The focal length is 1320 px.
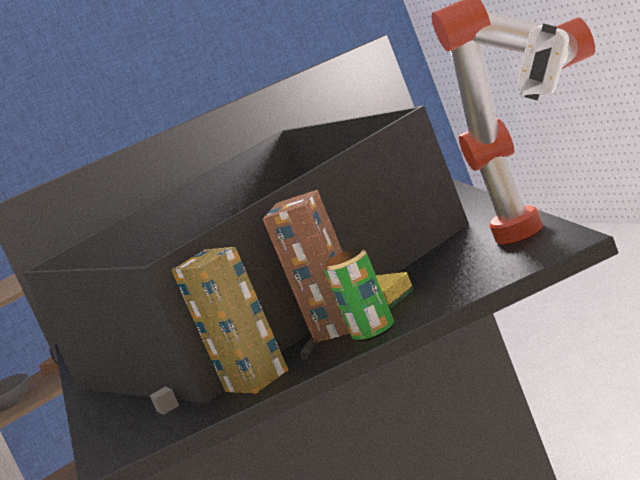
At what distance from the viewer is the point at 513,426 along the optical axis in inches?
111.93

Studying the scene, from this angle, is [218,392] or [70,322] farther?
[70,322]

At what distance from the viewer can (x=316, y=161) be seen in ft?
8.127

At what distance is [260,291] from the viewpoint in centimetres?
198.6

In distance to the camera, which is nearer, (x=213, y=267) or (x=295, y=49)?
(x=213, y=267)

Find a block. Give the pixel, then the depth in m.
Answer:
[164,400], 1.944 m

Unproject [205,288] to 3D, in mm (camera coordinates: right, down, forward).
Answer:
(-160, 68, 1841)

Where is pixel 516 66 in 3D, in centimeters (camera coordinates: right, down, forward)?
(74.3, -65.6, 499.3)

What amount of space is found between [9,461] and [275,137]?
0.807 m

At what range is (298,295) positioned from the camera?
1.961 metres

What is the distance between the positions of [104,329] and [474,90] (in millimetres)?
677

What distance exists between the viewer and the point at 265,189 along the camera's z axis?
248.0cm

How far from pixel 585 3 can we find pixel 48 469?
247.2 cm

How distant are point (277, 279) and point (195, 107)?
2970 millimetres

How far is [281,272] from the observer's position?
2.011 metres

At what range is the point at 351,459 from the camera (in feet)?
9.080

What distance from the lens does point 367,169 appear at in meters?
2.122

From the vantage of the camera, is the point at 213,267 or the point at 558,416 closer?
the point at 213,267
